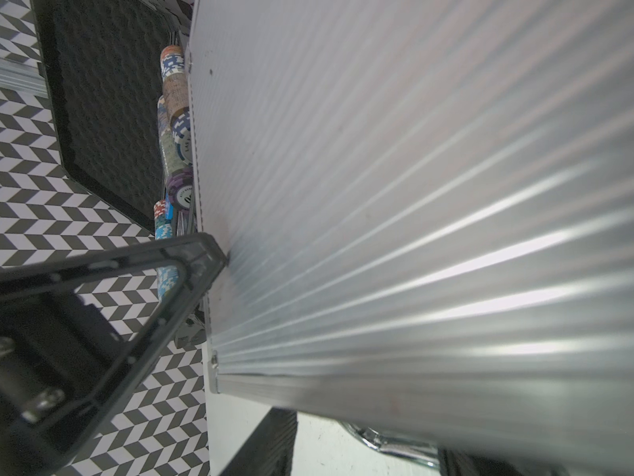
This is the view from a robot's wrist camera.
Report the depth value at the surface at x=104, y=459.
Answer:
Roughly 0.469 m.
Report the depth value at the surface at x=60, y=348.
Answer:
Roughly 0.105 m.
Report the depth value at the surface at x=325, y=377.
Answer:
Roughly 0.076 m.
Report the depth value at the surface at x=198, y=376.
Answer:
Roughly 0.549 m.
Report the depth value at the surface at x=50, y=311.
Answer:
Roughly 0.108 m.
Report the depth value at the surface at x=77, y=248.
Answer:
Roughly 0.558 m.
